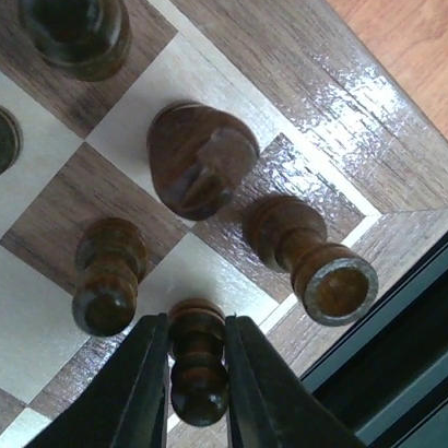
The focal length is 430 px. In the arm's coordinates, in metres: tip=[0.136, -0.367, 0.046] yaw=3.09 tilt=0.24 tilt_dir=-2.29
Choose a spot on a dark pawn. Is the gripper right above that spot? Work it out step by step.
Dark pawn: at (73, 15)
Going straight down, the gripper lands at: (198, 341)
Gap right in the image ≈ -0.018 m
Gap up in the image ≈ 0.064 m
Image right, in the arm's axes = (cos(yaw), sin(yaw)) = (cos(3.09), sin(3.09)) = (-0.999, 0.052)
Image up, in the arm's axes = (-sin(yaw), cos(yaw)) = (-0.052, -0.999)
Move = gap right * image right + gap up * image up = -0.018 * (-0.999, 0.052) + 0.064 * (-0.052, -0.999) = (0.015, -0.065) m
Target = tip + move = (0.136, -0.367) + (0.015, -0.065) = (0.151, -0.432) m
Distance to move = sqrt(0.015^2 + (-0.065)^2) = 0.067 m
Lined up (within 0.02 m)? 0.067 >= 0.02, so no
